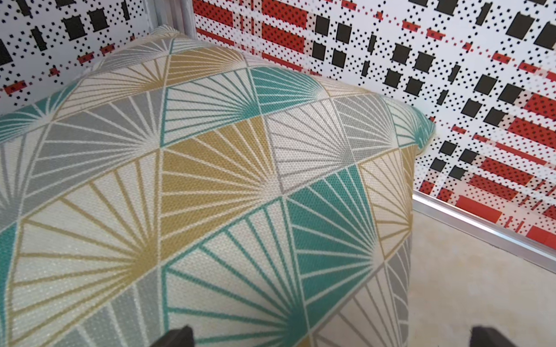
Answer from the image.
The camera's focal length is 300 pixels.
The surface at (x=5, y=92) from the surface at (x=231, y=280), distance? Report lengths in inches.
14 inches.

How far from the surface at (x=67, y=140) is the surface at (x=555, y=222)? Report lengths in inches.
23 inches.

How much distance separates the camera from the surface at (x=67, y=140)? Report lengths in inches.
8 inches.

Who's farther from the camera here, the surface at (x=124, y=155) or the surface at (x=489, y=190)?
The surface at (x=489, y=190).

